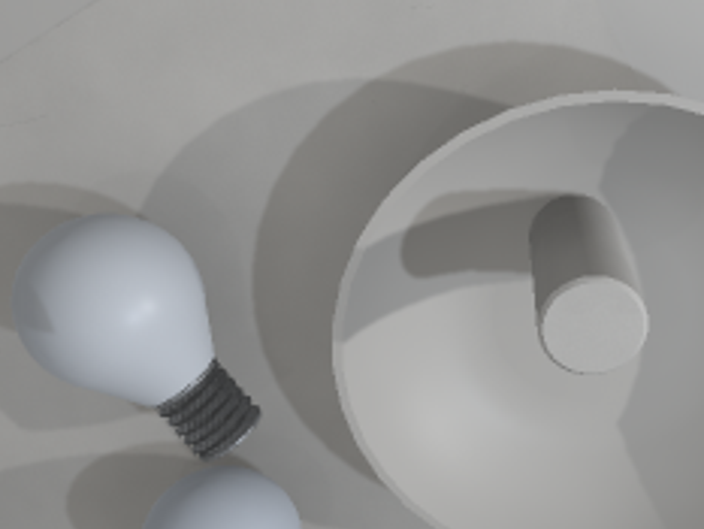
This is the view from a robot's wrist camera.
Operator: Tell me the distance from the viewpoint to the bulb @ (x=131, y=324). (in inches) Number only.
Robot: 10.8
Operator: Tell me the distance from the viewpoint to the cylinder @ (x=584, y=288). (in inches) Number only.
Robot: 8.8
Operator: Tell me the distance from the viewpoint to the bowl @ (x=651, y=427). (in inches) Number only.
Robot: 12.3
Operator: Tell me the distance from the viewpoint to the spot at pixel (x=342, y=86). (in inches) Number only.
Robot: 11.4
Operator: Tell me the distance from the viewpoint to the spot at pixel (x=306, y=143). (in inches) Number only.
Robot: 11.7
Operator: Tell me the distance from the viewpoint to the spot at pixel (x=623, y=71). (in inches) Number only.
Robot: 10.8
